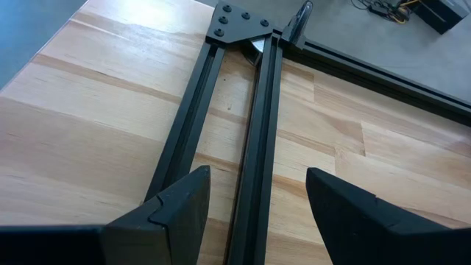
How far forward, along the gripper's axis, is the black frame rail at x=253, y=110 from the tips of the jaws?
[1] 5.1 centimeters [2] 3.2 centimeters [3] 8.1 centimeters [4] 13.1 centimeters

3

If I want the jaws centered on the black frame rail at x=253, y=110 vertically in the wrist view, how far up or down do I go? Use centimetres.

Up by 1.1 centimeters.

